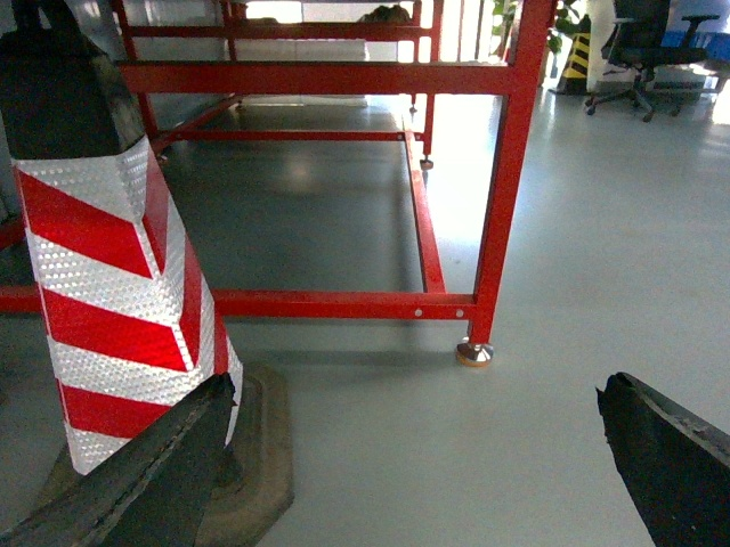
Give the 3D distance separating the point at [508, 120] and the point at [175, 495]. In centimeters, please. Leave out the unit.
72
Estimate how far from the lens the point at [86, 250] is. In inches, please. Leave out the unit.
19
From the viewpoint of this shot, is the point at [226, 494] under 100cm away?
Yes
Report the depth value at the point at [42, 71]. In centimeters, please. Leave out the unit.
43
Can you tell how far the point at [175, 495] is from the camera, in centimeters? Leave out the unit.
8
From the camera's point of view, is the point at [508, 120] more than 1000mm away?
No
